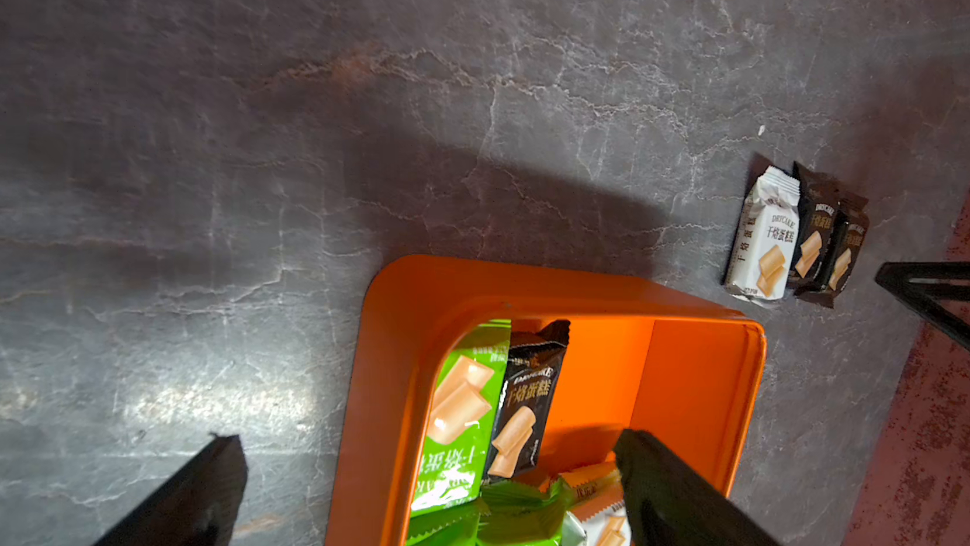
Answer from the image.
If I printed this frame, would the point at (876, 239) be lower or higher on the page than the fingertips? higher
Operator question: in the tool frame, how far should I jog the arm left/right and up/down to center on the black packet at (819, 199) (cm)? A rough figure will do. 28 cm to the right and 2 cm down
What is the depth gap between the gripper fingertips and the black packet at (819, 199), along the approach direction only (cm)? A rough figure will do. 20 cm
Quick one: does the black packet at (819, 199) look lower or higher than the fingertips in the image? higher
